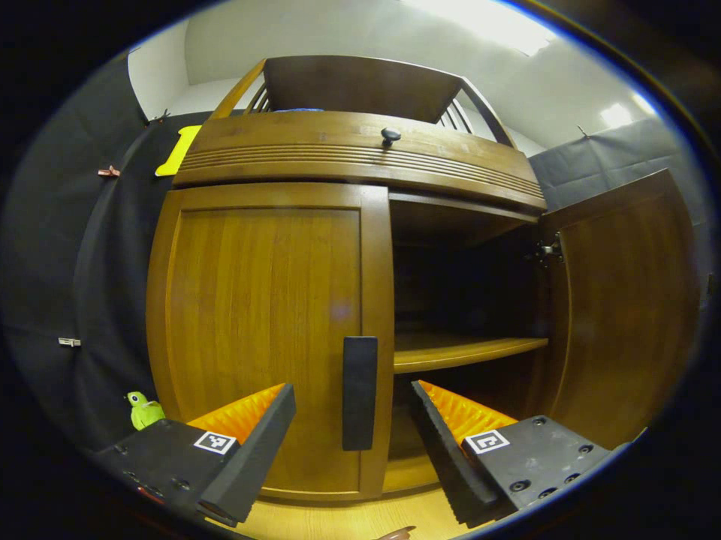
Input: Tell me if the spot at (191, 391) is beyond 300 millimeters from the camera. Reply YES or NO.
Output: NO.
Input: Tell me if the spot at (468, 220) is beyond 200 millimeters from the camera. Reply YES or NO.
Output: YES.
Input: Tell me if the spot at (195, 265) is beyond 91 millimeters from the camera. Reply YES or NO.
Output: YES.
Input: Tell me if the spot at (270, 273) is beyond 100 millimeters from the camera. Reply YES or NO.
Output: YES.
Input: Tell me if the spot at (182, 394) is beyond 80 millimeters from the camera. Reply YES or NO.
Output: YES.
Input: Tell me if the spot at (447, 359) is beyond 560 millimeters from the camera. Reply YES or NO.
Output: NO.
